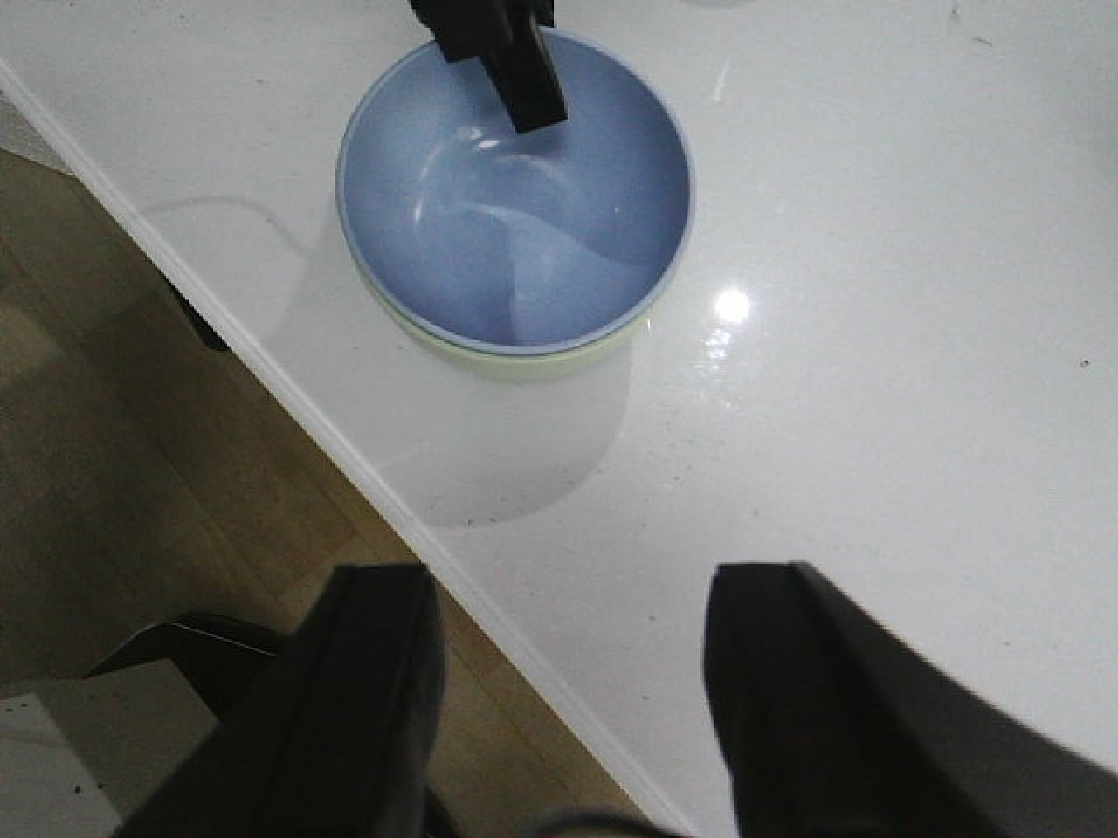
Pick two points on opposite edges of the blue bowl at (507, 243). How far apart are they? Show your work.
Actual size ≈ 13.4 cm
Edge pixels: (341, 214), (690, 179)
Size in the image = √((690 - 341)² + (214 - 179)²) = 351 px
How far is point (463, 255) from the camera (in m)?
0.376
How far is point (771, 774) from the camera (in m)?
0.081
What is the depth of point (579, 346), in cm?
31.3
